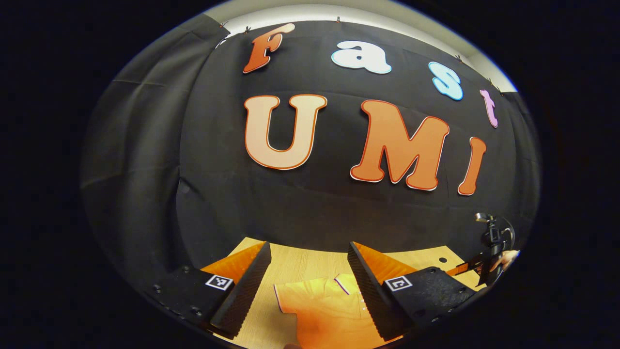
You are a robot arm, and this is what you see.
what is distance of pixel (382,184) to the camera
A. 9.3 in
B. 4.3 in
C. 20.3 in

C

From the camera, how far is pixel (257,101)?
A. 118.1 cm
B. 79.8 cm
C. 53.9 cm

C

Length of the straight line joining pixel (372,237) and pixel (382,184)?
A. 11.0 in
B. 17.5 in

A

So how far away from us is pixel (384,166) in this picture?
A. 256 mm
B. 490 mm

B

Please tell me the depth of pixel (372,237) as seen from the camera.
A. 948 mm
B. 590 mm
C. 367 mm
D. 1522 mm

B

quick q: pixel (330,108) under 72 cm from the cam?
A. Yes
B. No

A

